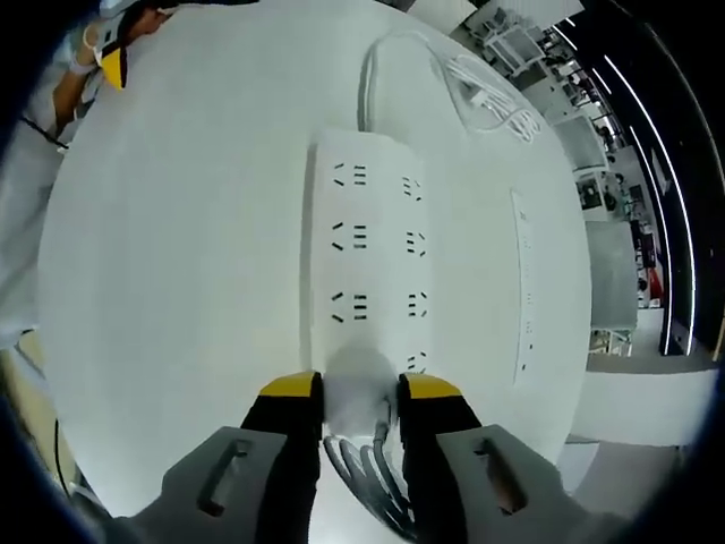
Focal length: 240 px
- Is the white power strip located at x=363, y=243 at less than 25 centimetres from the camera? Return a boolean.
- True
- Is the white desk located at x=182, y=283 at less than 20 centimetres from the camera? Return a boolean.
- True
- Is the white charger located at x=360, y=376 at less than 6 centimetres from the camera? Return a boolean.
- False
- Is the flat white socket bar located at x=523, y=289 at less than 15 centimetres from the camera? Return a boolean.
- False
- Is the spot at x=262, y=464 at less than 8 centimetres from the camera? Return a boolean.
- True
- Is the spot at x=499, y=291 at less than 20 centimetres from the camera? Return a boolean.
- False
